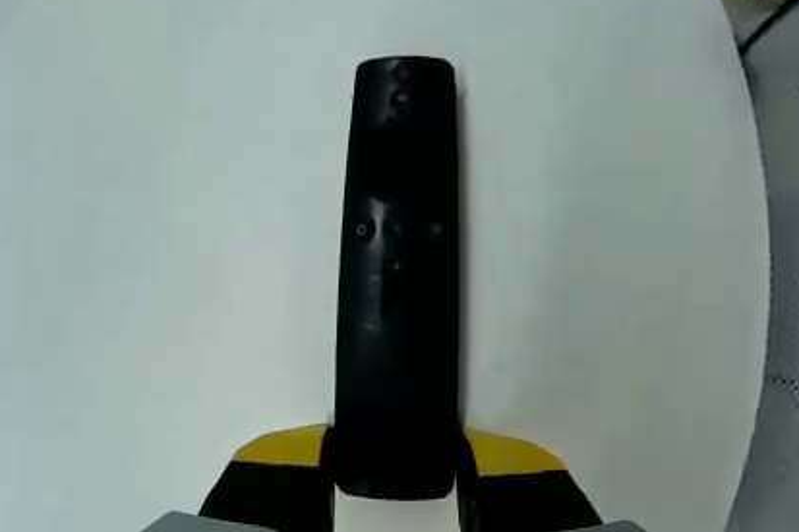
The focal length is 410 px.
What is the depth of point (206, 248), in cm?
14.1
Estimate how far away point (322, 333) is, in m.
0.132
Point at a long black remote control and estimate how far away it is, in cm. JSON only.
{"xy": [397, 325], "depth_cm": 11.1}
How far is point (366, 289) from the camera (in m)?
0.113
